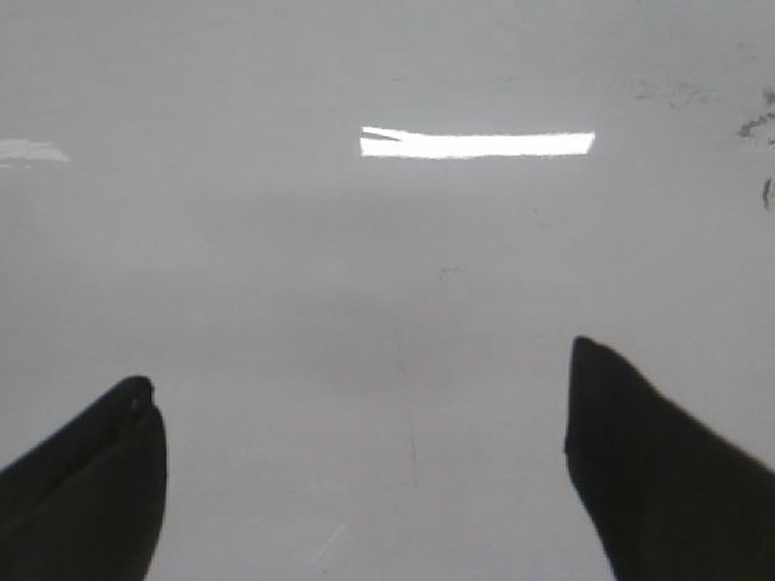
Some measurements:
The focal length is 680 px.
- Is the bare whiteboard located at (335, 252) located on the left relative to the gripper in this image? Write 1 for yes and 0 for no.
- 1
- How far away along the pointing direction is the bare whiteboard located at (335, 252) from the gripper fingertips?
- 0.233 m
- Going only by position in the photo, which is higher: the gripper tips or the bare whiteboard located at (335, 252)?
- the bare whiteboard located at (335, 252)
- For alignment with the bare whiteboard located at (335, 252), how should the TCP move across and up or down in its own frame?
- left 0.016 m and down 0.063 m
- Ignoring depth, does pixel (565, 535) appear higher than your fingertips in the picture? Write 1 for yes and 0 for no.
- 0
